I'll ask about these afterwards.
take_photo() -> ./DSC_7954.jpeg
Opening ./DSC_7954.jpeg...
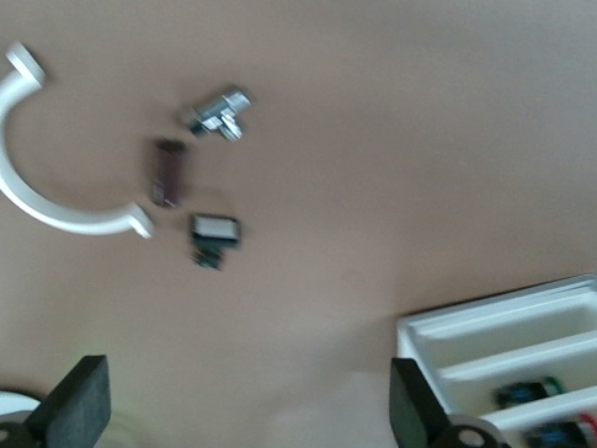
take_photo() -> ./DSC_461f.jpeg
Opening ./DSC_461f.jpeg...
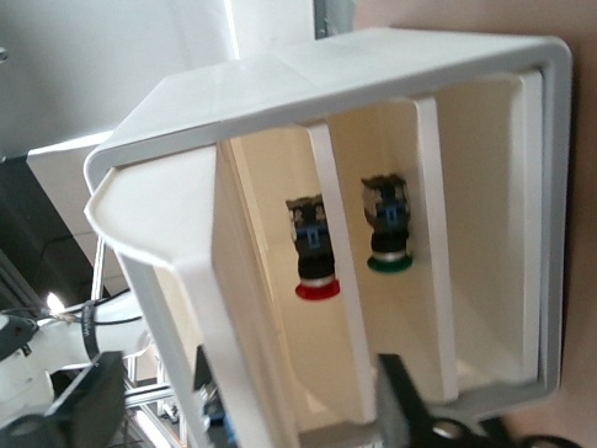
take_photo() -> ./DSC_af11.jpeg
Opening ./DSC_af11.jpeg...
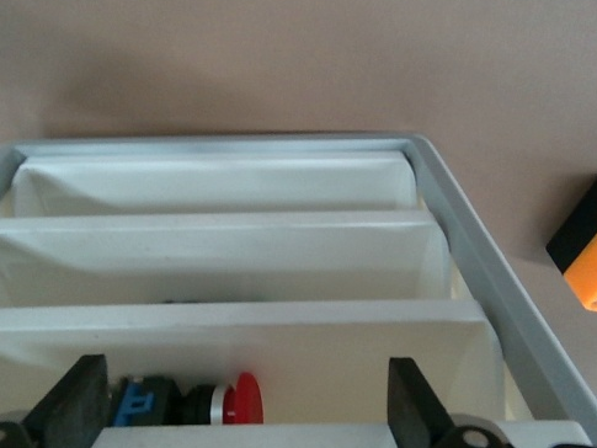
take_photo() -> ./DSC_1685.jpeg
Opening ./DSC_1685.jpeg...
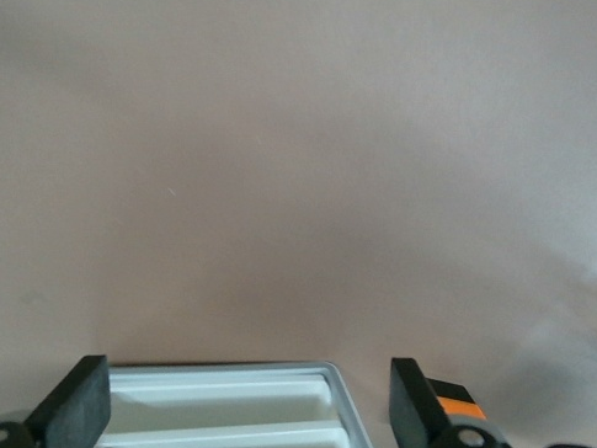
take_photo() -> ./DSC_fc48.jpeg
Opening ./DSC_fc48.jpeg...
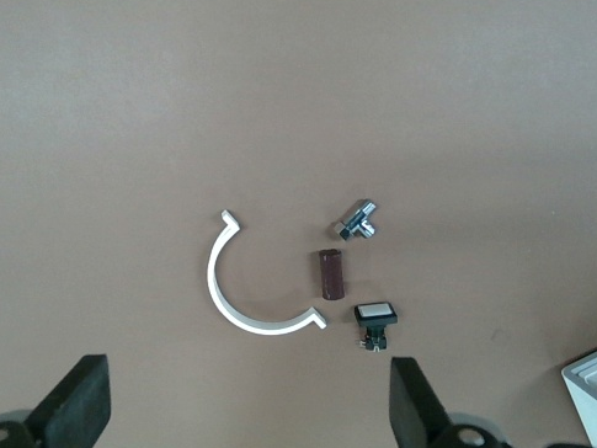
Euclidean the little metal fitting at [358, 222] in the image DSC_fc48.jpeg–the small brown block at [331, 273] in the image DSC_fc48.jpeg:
75 millimetres
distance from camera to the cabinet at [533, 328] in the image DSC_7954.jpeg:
658 millimetres
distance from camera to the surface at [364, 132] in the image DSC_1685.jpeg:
459 millimetres
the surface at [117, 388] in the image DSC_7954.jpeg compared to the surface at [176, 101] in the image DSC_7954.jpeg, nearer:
the surface at [176, 101] in the image DSC_7954.jpeg
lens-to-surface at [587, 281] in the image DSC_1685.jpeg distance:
617 millimetres
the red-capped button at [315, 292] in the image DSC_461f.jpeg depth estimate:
379 millimetres
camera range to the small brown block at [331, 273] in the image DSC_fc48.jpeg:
616 millimetres
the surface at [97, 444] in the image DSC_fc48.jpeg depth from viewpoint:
665 millimetres
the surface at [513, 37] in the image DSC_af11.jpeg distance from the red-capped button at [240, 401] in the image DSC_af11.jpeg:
256 millimetres
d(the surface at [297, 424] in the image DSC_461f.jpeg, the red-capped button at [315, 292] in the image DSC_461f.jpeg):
116 millimetres
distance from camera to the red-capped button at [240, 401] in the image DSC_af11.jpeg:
213 millimetres
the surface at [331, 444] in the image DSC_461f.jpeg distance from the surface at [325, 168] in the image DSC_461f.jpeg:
230 millimetres
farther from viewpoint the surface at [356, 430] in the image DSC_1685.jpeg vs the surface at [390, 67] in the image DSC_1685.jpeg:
the surface at [356, 430] in the image DSC_1685.jpeg
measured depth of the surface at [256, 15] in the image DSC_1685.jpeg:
389 millimetres
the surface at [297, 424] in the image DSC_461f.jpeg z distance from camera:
402 millimetres
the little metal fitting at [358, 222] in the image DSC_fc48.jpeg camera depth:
609 millimetres
